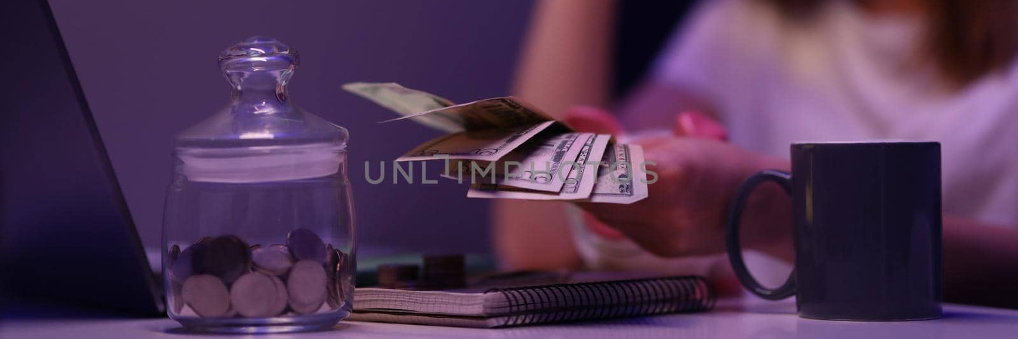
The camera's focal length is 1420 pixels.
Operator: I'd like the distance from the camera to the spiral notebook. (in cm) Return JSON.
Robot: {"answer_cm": 75.4}
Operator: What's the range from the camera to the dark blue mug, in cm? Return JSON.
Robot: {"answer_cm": 76.2}
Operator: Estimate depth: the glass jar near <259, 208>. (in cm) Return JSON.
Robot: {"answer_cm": 74.7}
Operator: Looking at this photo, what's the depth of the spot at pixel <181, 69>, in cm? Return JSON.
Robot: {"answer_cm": 94.7}
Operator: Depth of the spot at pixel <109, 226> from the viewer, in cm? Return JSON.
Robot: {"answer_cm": 79.0}
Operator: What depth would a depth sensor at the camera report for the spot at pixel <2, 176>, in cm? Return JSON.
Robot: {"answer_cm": 85.4}
